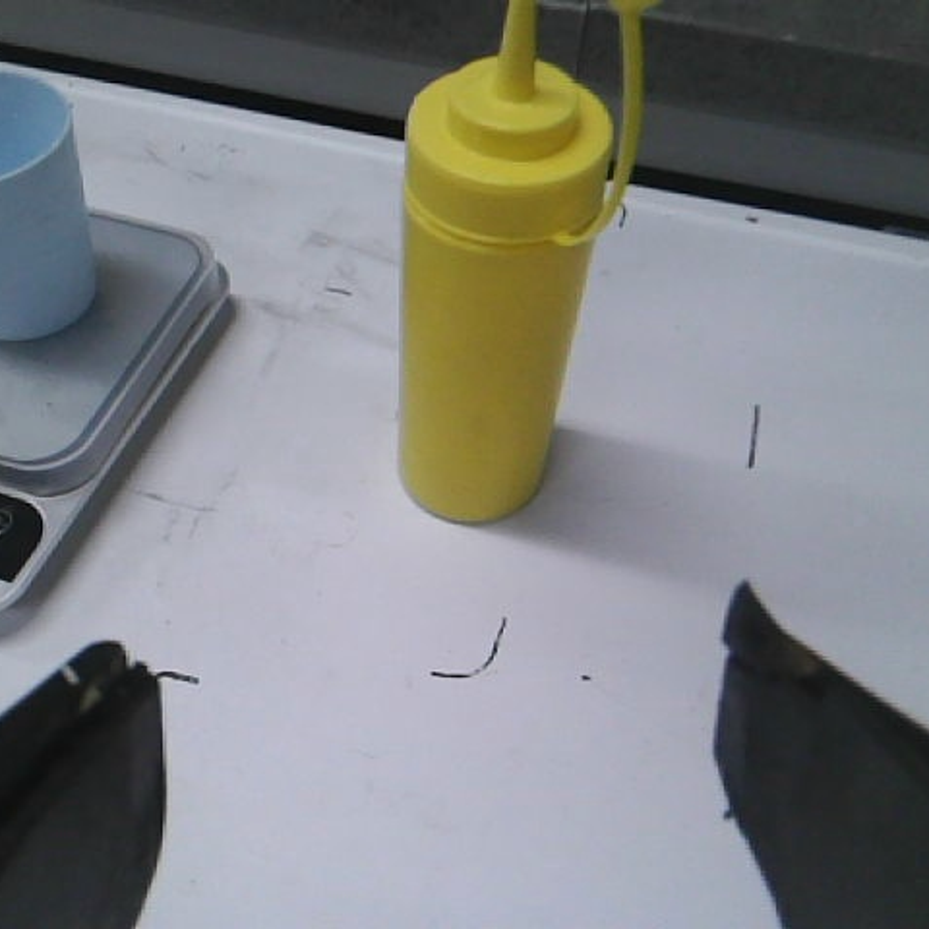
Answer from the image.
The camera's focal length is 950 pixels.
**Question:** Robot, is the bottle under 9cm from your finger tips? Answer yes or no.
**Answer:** No

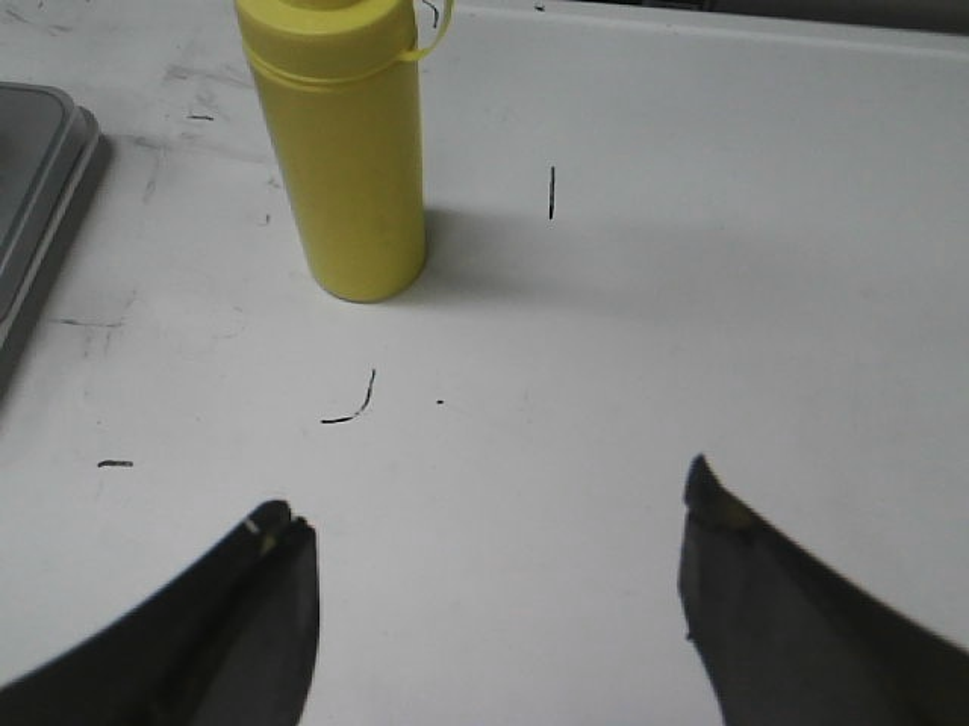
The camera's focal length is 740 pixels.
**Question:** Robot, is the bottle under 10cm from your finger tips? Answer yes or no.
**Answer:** No

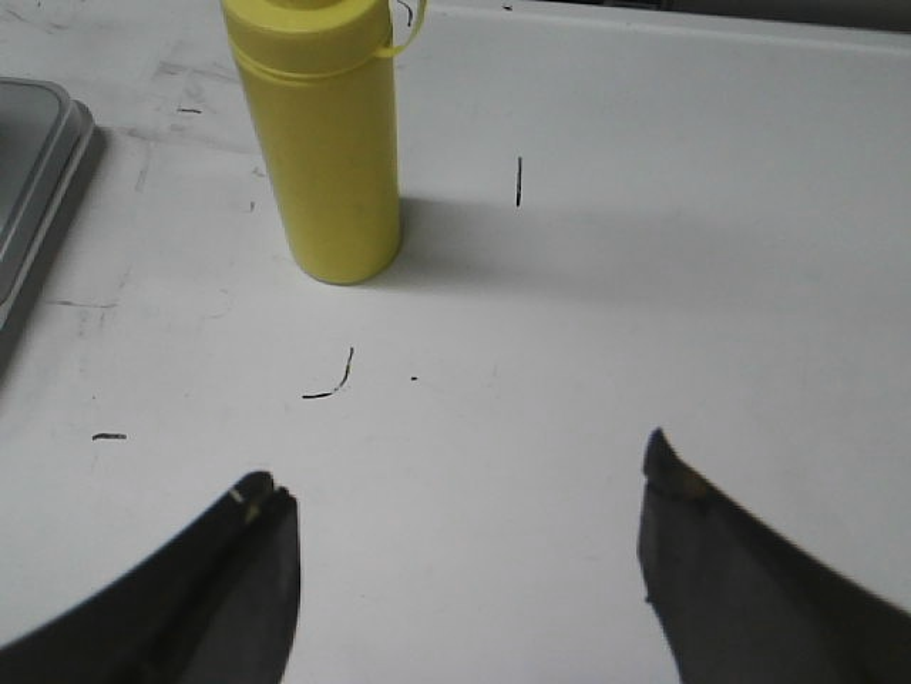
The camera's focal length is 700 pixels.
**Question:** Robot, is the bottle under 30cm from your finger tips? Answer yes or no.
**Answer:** Yes

